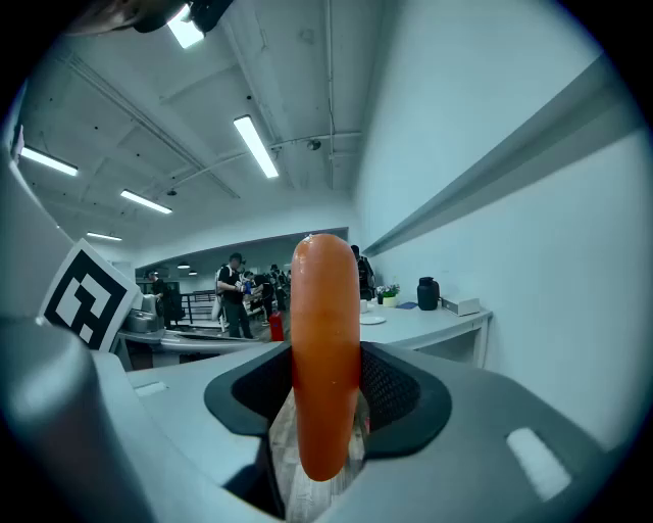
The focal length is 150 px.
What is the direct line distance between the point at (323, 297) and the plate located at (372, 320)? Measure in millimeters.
918 millimeters or so.

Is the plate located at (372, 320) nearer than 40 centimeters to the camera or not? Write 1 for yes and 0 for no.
0

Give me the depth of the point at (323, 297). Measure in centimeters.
It's 8.5 centimeters away.

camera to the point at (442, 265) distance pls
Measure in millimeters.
1030 millimeters or so.

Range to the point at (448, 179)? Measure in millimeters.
Roughly 669 millimeters.

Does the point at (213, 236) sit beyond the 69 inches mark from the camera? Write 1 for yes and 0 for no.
1

